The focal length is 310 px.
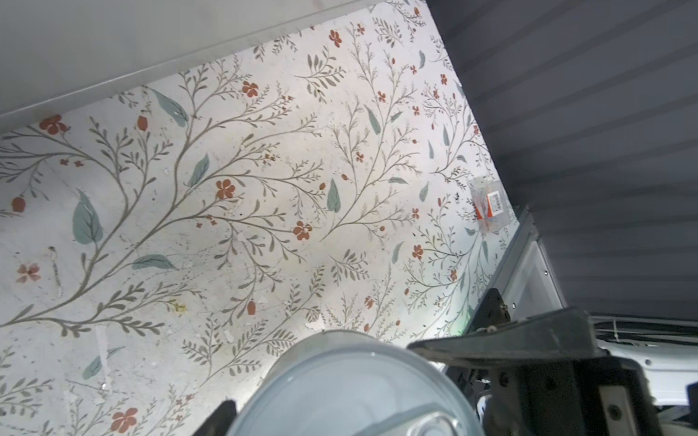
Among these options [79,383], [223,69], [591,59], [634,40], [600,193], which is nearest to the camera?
[79,383]

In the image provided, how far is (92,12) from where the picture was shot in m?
0.16

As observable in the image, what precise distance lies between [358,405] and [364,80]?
357 mm

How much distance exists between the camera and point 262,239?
0.27 metres

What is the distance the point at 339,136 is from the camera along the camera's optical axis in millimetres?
342

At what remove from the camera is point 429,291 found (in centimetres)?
39.3

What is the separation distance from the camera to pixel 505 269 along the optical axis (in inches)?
20.24

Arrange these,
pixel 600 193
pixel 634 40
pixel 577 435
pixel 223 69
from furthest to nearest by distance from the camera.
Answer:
pixel 600 193
pixel 634 40
pixel 223 69
pixel 577 435

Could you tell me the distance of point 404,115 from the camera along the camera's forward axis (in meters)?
0.41

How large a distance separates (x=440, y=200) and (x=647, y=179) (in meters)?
0.33

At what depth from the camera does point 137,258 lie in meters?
0.22

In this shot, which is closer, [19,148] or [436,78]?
[19,148]

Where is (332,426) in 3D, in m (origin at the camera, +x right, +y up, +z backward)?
(-0.004, -0.050, -0.076)

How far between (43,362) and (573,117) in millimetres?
649

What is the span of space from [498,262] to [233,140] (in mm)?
434

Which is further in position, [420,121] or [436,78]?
[436,78]

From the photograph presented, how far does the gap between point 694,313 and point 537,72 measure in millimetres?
477

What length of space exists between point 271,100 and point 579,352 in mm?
287

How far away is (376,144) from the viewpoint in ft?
1.22

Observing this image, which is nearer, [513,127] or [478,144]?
[478,144]

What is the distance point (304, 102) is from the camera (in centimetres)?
32.1

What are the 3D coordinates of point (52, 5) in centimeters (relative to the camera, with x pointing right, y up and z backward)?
(-12.5, 8.4, -14.2)

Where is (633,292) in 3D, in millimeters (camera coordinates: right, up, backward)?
(533, -131, -558)
